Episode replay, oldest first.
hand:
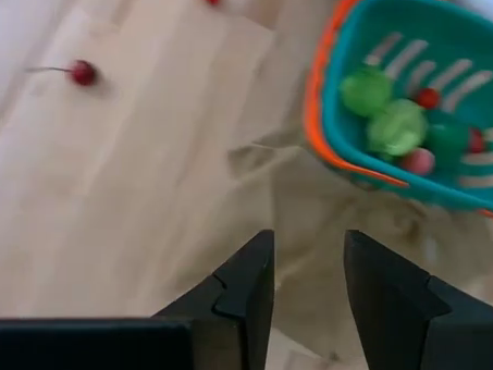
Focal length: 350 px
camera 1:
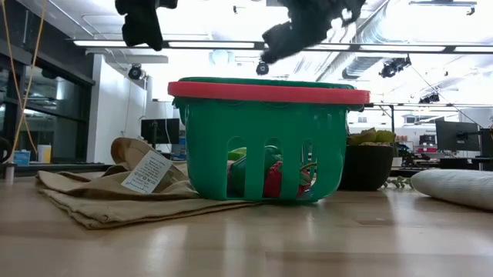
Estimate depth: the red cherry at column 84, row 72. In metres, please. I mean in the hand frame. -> The red cherry at column 84, row 72 appears at a camera distance of 0.321 metres.
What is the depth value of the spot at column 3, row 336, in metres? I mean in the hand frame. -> The spot at column 3, row 336 sits 0.037 metres from the camera.
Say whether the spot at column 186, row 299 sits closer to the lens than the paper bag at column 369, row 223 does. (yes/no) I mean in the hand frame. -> Yes
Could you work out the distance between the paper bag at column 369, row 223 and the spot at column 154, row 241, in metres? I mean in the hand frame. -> distance from the paper bag at column 369, row 223 to the spot at column 154, row 241 is roughly 0.202 metres
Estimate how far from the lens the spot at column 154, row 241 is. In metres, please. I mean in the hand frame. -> The estimated depth of the spot at column 154, row 241 from the camera is 0.322 metres.
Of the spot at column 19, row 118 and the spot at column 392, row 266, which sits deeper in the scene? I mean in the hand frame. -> Comparing the spot at column 392, row 266 and the spot at column 19, row 118, the more distant object is the spot at column 19, row 118.
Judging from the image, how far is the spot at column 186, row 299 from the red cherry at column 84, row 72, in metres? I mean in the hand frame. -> The distance separating the spot at column 186, row 299 and the red cherry at column 84, row 72 is roughly 0.310 metres.
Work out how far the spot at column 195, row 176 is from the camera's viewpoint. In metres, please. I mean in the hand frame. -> The range from the camera to the spot at column 195, row 176 is 0.335 metres.
